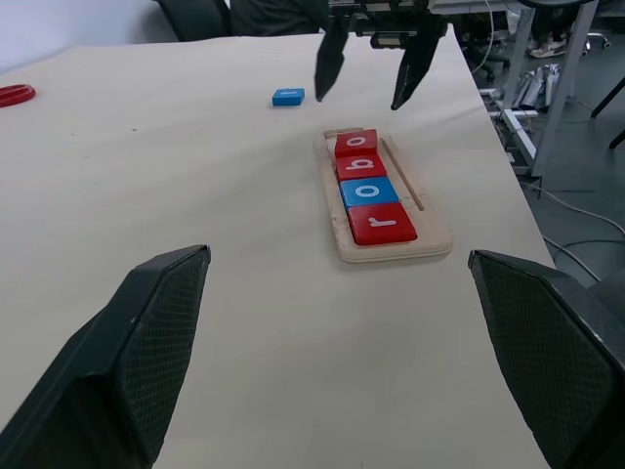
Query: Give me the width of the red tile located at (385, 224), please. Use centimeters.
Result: 3.6 centimeters.
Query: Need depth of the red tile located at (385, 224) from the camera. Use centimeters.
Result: 23.4 centimeters.
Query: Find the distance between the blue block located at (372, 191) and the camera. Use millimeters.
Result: 265 millimeters.
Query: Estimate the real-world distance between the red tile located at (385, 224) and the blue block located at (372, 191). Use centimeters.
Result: 3.9 centimeters.
